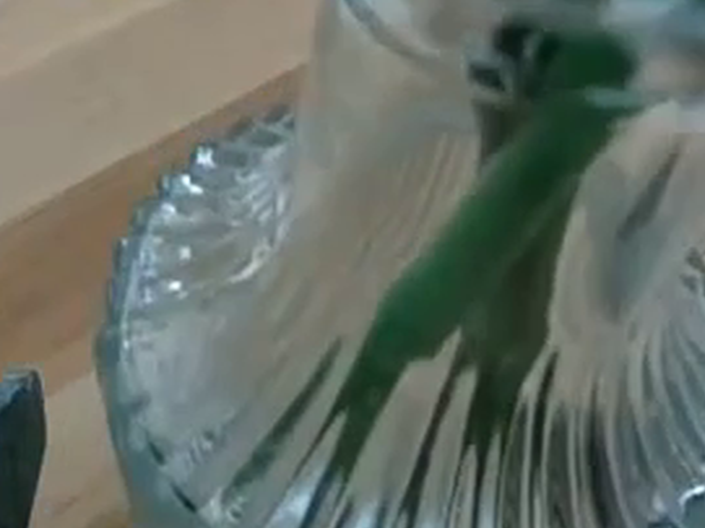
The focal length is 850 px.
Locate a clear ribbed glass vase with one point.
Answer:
(461, 477)

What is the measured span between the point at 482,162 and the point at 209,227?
3.0 cm

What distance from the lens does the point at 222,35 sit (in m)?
0.232

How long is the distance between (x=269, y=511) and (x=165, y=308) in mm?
21

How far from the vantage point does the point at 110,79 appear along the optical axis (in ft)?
0.705

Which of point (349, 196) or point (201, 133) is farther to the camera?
point (201, 133)

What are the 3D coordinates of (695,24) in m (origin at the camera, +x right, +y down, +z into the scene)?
(0.020, -0.014, 0.053)

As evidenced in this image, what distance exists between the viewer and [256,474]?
66mm

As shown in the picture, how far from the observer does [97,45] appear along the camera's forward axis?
8.74 inches

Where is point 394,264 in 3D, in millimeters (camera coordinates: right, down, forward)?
(3, 0, 63)

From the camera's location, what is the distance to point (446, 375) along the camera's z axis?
2.52 inches

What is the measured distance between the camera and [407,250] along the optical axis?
2.44 inches

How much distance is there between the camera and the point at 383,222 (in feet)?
0.205

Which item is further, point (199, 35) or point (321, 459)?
point (199, 35)

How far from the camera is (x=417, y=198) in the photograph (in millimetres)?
60

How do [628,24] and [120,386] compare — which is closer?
[628,24]

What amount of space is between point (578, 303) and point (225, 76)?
0.174 m

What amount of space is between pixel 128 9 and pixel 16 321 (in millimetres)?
107
